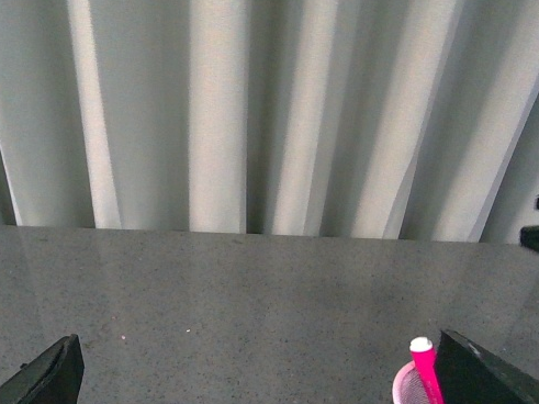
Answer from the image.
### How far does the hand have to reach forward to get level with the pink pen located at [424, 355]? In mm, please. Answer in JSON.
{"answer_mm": 116}

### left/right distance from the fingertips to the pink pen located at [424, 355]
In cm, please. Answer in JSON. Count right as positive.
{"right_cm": 11.6}

